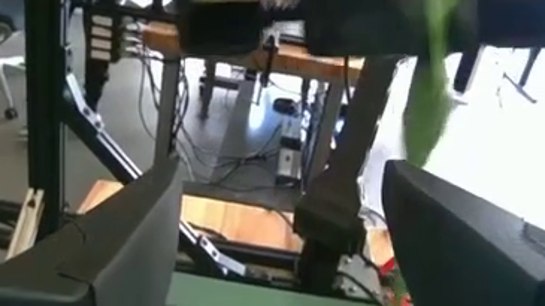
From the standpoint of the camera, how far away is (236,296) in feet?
2.139

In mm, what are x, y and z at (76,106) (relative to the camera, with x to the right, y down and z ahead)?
(-222, -53, 536)

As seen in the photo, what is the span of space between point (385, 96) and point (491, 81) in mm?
4306

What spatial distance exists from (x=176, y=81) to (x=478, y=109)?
300.4 cm

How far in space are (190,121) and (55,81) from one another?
222.1cm

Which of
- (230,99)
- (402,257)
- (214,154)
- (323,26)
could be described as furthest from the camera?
(230,99)

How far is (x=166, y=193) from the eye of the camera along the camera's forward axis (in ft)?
0.286

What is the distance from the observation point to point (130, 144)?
95.50 inches

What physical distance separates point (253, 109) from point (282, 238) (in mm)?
2216

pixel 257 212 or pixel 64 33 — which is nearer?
pixel 64 33

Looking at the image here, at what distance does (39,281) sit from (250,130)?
2684 millimetres

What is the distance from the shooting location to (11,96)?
264.2cm

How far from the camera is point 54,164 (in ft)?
1.869

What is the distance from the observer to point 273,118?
290.0 centimetres

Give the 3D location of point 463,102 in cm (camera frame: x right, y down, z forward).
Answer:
(156.4, -42.5, 403.5)

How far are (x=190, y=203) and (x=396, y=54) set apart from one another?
65.5cm

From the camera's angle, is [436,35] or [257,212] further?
[257,212]

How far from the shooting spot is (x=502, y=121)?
149.90 inches

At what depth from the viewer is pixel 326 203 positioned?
1.992 ft

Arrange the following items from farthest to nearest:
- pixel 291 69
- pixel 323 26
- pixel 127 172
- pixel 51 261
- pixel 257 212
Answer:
pixel 291 69
pixel 257 212
pixel 127 172
pixel 323 26
pixel 51 261

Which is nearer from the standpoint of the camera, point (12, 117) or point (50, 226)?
point (50, 226)

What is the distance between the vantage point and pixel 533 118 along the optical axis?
3.941m

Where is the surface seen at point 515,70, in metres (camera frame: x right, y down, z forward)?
(2.261, -0.772, 4.556)
